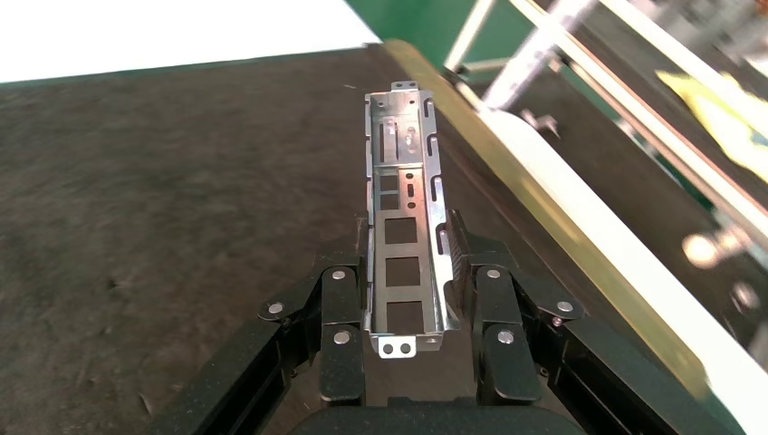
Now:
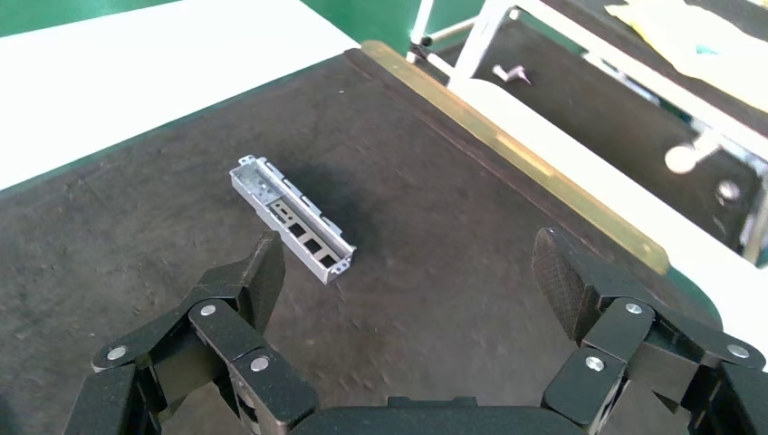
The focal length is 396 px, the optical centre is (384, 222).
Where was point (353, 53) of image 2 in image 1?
[374, 48]
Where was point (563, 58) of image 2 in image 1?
[596, 121]
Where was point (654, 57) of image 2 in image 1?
[702, 136]
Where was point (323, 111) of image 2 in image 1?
[322, 103]
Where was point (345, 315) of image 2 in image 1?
hidden
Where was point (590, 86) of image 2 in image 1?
[619, 154]
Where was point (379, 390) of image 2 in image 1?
out of view
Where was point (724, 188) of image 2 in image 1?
[740, 290]
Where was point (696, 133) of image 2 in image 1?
[719, 226]
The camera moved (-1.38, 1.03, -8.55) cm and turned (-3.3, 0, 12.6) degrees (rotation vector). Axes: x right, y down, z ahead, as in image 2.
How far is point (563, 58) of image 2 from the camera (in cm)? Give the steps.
Same point in image 1: (596, 121)
Lens distortion: small
With the camera's turn undone = (596, 121) rotated by (3.3, 0, -12.6) degrees = (570, 51)
Disparity in x = 570 - 563 = 7 px, too small to triangulate
Depth: about 152.5 cm
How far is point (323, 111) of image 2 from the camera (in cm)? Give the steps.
Same point in image 1: (322, 103)
Lens distortion: small
With the camera's turn undone = (322, 103) rotated by (3.3, 0, -12.6) degrees = (293, 95)
Disparity in x = 293 - 323 = -30 px
Pixels from centre = 293 - 384 = -91 px
Depth = (focal length * move right - pixels from centre * move ahead) / disparity = (396 * (-1.38) - (-91) * (-8.55)) / (-30) = (-546.48 - 778.05) / (-30) = -1324.53 / (-30) = 44.2 cm
